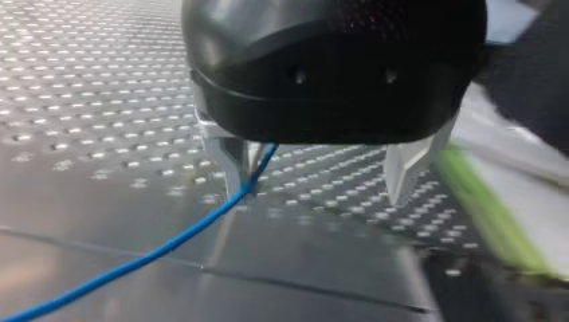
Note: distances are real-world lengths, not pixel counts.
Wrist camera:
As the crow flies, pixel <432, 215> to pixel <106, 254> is 9.2 inches.
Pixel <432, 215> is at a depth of 12.4 inches.
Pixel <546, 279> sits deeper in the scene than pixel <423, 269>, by 1.9 inches.
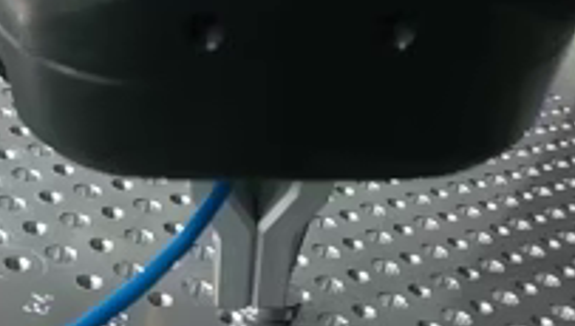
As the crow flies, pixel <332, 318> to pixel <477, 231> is 4.0 inches.
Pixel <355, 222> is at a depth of 12.1 inches.
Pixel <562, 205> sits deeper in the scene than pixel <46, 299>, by 6.4 inches.
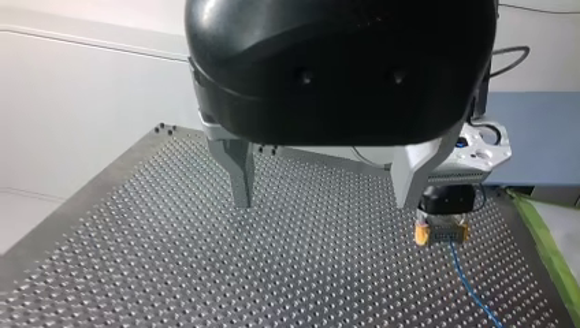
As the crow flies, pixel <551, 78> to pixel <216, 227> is 52.5 inches.
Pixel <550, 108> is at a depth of 46.7 inches.
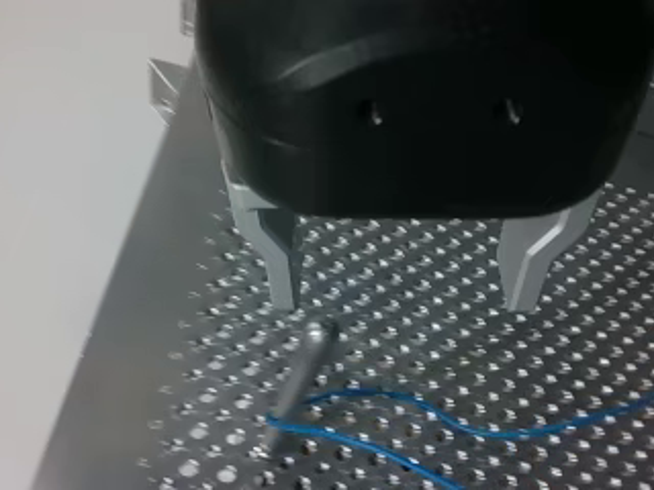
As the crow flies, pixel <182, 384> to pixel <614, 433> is 10.6 inches.
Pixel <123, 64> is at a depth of 19.8 inches.
